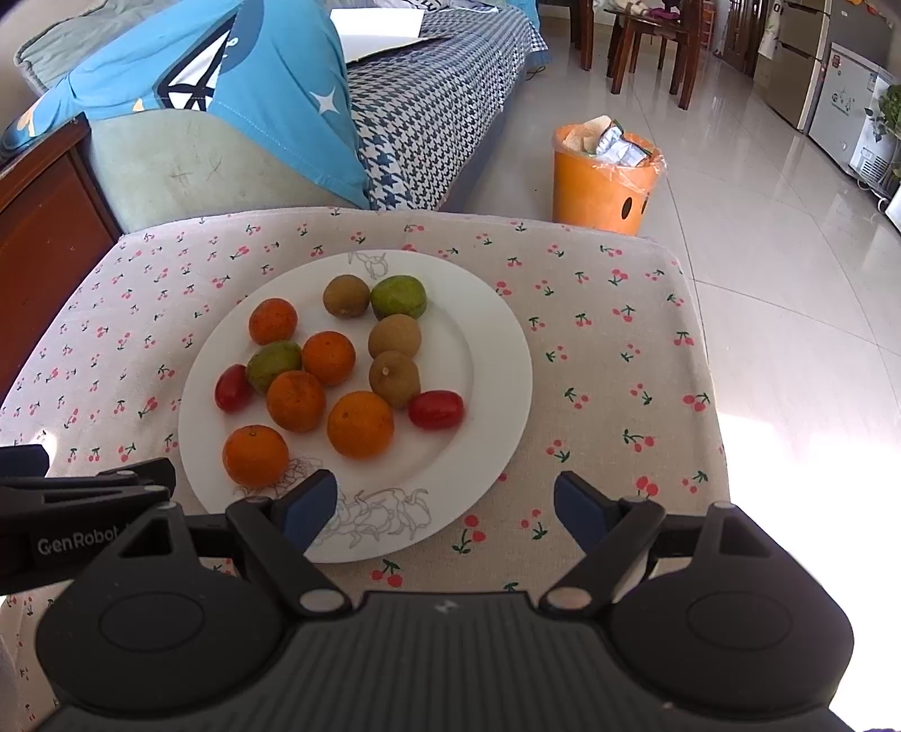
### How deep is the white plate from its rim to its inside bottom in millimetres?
12 mm

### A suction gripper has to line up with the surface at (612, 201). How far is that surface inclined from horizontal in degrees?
86°

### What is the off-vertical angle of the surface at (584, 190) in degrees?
5°

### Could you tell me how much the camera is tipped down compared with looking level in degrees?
54°

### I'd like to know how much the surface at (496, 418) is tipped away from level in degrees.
14°

